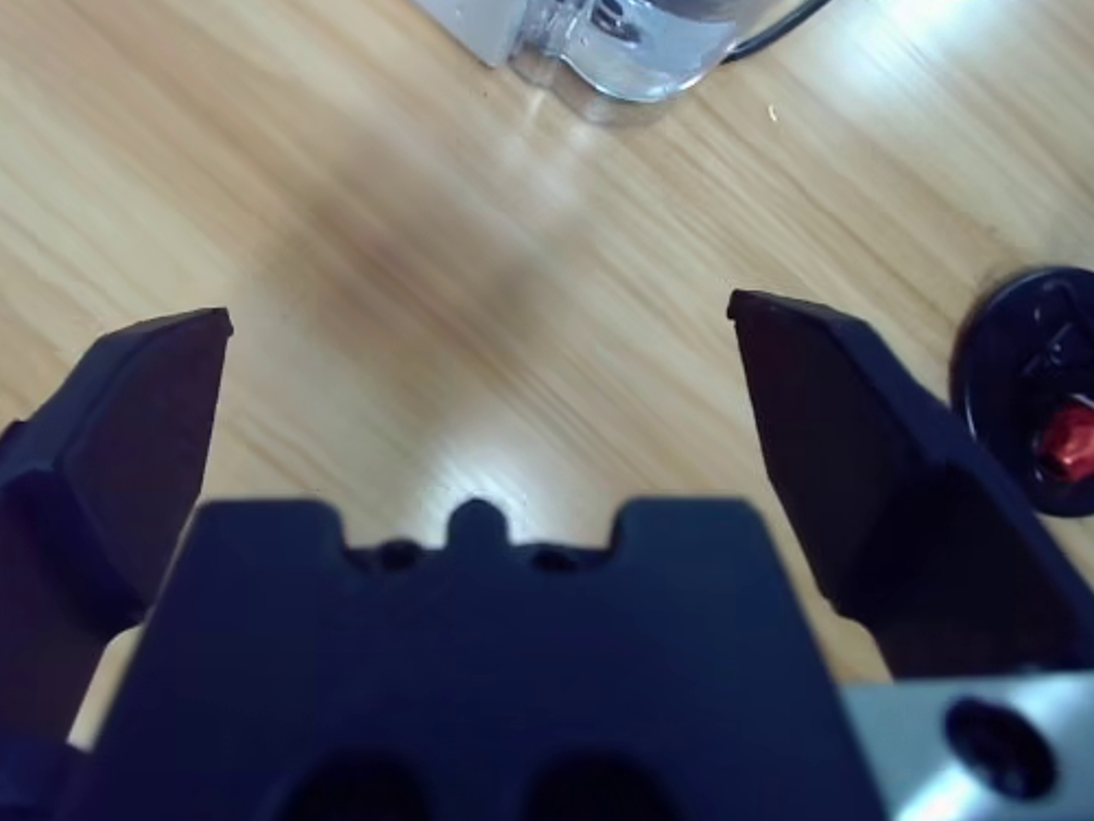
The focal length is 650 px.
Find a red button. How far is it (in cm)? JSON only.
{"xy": [1064, 424], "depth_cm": 25.3}
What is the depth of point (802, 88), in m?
0.285
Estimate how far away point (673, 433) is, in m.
0.270
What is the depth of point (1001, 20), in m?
0.296
